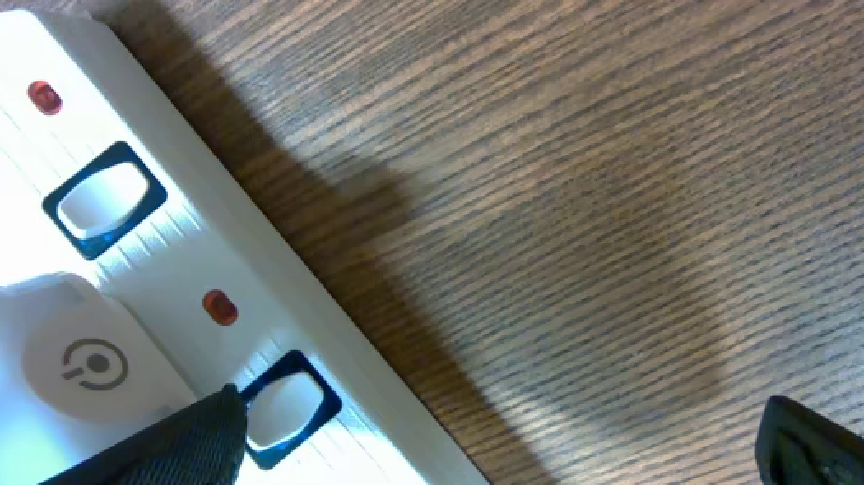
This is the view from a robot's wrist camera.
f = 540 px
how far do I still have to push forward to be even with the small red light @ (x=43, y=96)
4cm.
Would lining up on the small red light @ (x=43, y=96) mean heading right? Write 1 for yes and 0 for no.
0
